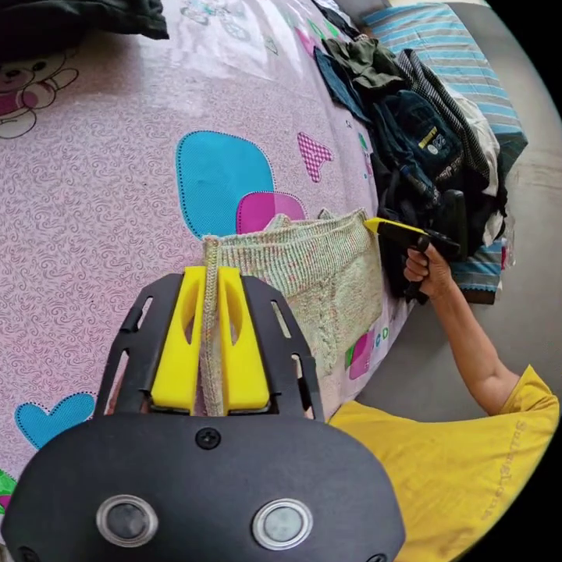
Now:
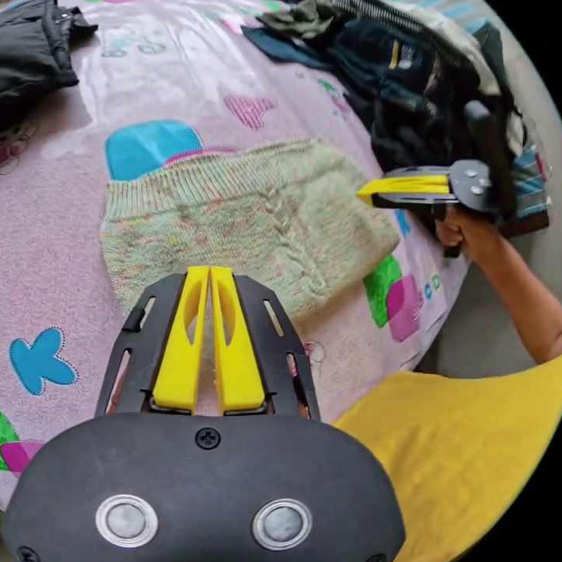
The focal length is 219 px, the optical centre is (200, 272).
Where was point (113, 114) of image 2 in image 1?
[189, 101]
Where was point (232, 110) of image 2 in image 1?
[302, 151]
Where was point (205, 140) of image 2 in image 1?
[278, 181]
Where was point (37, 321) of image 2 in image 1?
[61, 385]
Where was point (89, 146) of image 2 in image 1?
[154, 139]
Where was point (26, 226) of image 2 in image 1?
[42, 246]
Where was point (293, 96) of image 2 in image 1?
[343, 149]
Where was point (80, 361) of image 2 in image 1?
hidden
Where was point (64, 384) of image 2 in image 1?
hidden
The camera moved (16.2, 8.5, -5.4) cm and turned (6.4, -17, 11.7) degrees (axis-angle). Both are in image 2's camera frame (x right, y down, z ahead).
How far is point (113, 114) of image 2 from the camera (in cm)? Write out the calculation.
Match in image 1: (189, 101)
Lens distortion: too large to triangulate
Depth: about 29.2 cm
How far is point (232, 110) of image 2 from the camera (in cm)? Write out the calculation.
Match in image 1: (302, 151)
Lens distortion: too large to triangulate
Depth: about 33.6 cm
